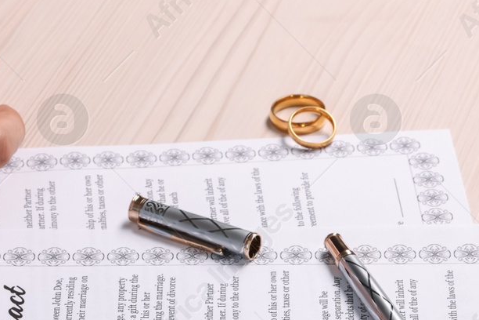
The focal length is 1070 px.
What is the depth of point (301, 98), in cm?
53.2
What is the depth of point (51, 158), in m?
0.522
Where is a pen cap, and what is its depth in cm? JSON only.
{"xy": [194, 229], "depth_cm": 48.1}
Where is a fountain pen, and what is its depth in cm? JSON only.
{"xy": [384, 312], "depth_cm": 45.0}
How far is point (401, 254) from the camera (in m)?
0.476
